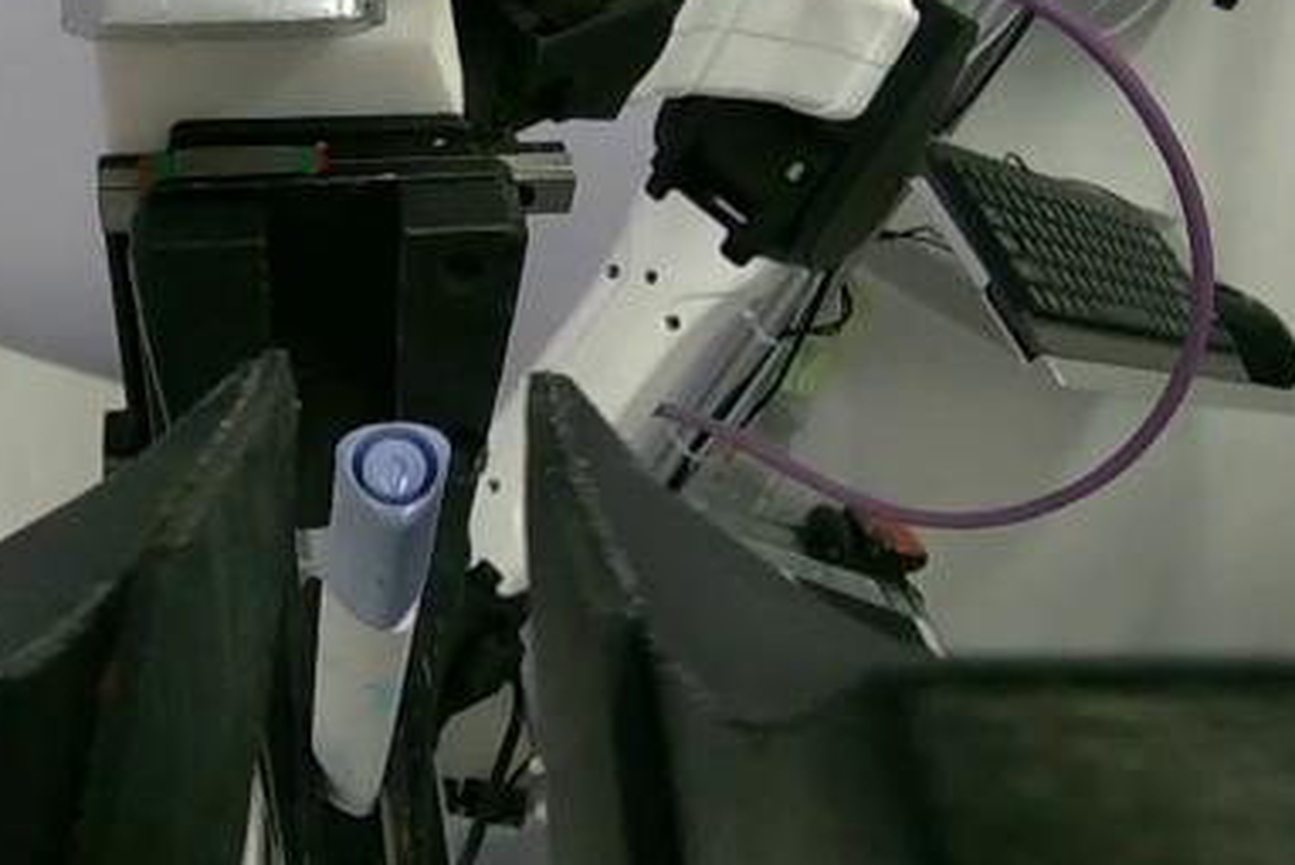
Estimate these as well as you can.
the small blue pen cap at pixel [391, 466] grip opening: 11 millimeters
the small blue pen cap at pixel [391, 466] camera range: 142 millimeters
